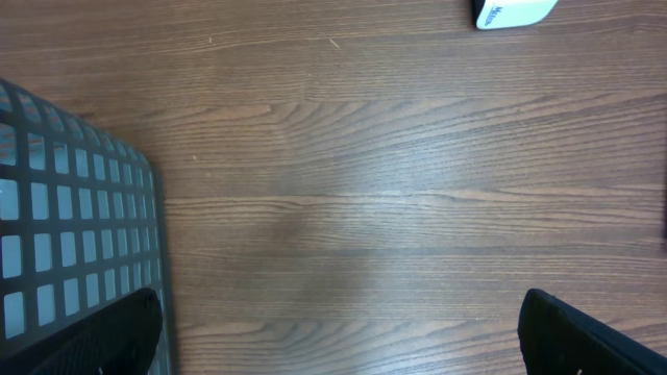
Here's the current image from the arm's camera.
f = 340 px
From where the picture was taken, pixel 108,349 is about 0.07 meters away.
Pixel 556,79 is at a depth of 0.44 meters.
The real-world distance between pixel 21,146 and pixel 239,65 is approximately 0.29 meters.
